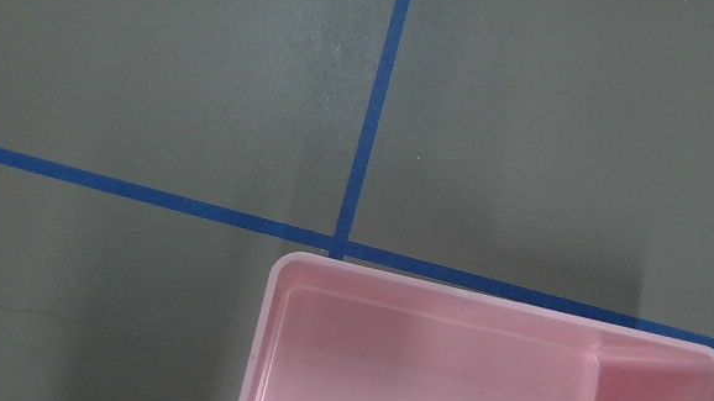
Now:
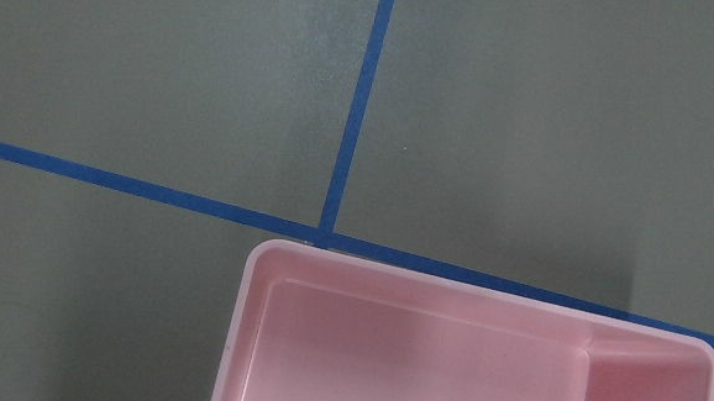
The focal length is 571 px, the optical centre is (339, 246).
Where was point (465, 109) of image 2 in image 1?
[476, 118]
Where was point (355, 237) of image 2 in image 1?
[369, 245]
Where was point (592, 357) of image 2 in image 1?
[602, 362]
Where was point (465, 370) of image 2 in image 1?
[477, 375]
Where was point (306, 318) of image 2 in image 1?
[323, 325]
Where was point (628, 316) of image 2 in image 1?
[636, 322]
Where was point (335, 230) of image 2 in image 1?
[350, 238]
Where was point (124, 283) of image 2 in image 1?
[145, 291]
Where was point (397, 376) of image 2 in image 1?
[411, 381]
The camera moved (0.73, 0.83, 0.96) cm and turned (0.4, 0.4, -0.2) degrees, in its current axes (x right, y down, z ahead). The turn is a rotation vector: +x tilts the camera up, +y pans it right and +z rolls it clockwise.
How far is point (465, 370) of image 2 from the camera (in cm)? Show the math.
Match in image 1: (477, 375)
Lens distortion: small
Without the rotation = (477, 375) rotated by (-0.4, -0.4, 0.2) degrees = (473, 379)
Parallax in y = 379 - 370 = 9 px, too small to triangulate
Estimated depth ≈ 37.2 cm
